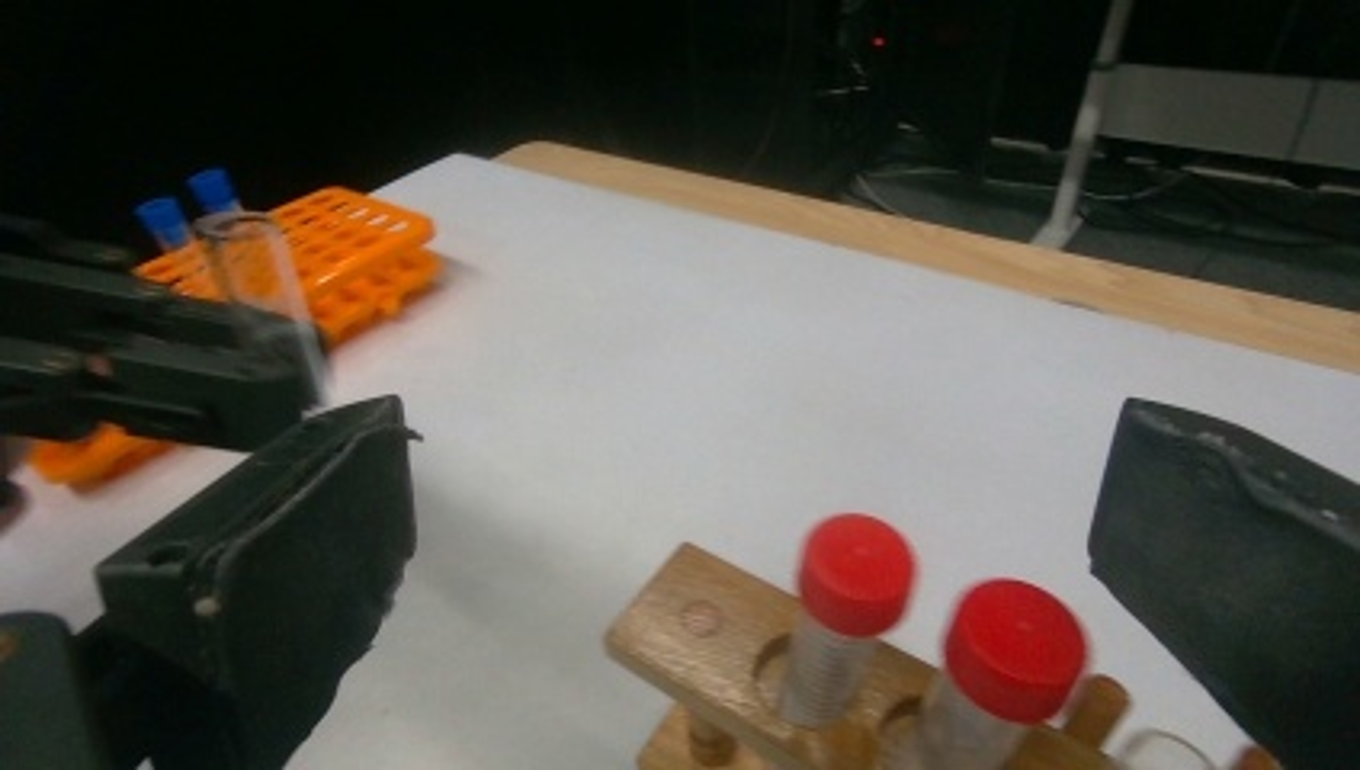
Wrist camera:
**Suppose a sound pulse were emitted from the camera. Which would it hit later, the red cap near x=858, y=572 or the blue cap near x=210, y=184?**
the blue cap

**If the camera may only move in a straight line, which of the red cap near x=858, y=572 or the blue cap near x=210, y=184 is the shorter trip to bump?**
the red cap

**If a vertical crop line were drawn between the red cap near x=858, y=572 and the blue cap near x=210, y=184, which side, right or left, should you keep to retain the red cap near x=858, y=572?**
right

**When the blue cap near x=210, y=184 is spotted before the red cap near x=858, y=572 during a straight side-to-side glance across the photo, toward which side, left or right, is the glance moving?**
right

